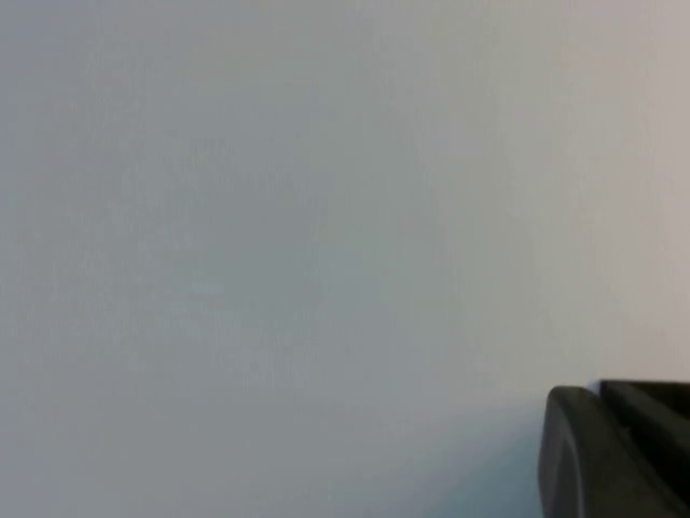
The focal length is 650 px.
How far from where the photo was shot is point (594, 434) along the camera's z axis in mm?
91

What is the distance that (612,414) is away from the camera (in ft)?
0.322

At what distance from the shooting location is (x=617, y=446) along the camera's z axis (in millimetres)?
88

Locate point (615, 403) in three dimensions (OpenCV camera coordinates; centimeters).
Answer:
(4.3, 2.1, 10.2)

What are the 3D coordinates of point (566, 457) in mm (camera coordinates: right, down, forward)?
(34, 28, 98)

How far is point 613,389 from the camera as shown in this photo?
10.7cm

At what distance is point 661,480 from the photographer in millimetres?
81

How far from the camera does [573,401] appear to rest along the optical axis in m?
0.102

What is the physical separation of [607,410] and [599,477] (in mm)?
20

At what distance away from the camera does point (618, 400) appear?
4.02 inches

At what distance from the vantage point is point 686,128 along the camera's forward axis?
0.146m

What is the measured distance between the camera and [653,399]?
104 mm

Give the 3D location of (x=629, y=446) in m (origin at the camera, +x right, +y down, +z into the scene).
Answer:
(0.039, 0.024, 0.088)
